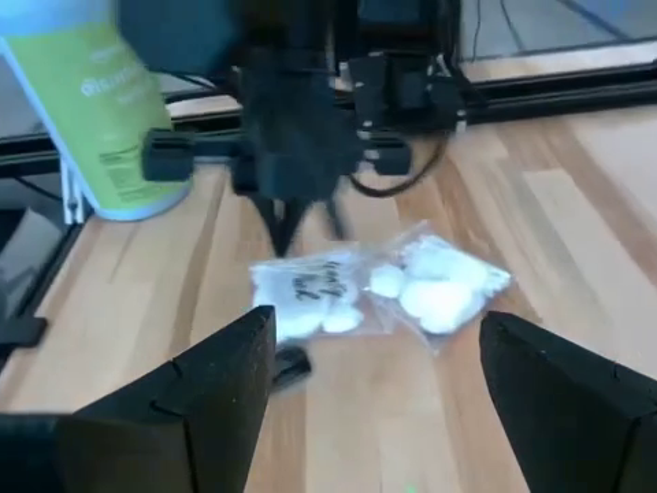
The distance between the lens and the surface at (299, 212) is 12.6 inches.
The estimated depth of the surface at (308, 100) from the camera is 10.3 inches.
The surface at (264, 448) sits 10.8 inches from the camera.
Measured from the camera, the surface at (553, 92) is 21.3 inches away.
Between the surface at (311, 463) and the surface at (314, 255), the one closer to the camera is the surface at (311, 463).
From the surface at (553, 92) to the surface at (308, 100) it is 16.3 inches.
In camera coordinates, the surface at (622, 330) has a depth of 12.0 inches.
